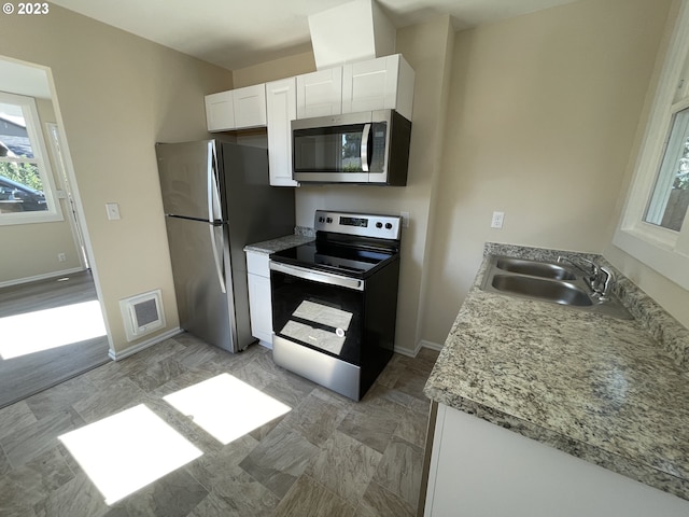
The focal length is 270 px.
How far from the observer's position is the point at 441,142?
78.5 inches

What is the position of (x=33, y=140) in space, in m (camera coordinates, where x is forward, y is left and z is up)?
(3.59, 4.08, 1.55)

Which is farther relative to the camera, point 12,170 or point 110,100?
point 12,170

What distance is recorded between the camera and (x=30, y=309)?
2.93m

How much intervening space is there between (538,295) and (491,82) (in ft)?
4.67

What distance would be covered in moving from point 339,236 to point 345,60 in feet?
3.97

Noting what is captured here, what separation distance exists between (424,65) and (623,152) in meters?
1.29

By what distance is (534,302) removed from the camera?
118cm

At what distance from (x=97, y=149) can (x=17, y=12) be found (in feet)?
2.48

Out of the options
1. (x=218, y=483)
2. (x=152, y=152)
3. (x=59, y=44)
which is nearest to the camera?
(x=218, y=483)

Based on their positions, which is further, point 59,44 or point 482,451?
point 59,44

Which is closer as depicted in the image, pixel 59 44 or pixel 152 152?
pixel 59 44

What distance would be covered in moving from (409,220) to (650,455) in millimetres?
1697

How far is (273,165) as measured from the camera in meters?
2.21

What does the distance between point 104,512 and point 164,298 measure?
1588mm

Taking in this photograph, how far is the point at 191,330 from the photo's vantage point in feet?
8.27

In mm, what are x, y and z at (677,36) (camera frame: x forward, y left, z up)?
(1270, -1548, 1033)

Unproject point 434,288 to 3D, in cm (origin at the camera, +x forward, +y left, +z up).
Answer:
(231, -76, -25)

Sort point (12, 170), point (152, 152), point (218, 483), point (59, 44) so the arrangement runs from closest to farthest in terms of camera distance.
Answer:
point (218, 483)
point (59, 44)
point (152, 152)
point (12, 170)

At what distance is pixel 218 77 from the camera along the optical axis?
258cm

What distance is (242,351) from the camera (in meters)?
2.36

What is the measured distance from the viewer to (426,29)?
1774 mm

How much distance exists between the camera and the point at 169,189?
2.24 m
